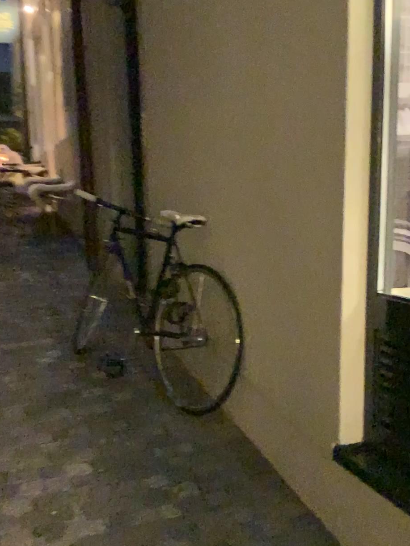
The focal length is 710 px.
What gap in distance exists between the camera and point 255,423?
268 centimetres

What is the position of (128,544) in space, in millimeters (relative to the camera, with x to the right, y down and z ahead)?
(-238, 843, 2167)

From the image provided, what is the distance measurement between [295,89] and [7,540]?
1.67 meters

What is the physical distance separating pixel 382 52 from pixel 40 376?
2.36 meters

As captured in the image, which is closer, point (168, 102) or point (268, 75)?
point (268, 75)

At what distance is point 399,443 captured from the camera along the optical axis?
189 centimetres

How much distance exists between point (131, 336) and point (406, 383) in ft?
7.52

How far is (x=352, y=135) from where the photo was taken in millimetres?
1967

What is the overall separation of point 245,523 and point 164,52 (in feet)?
7.60

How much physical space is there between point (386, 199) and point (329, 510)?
3.12ft

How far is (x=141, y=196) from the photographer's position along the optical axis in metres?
4.30

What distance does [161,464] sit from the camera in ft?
8.81

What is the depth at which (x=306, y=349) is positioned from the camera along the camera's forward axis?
2.22 meters

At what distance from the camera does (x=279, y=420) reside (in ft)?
8.13

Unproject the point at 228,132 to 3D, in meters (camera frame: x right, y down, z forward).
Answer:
(0.09, -0.54, 2.76)

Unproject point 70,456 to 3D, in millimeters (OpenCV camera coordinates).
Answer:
(-526, 724, 2748)

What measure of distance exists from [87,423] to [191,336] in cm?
59

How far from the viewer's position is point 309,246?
2149mm

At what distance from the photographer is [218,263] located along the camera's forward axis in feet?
9.76
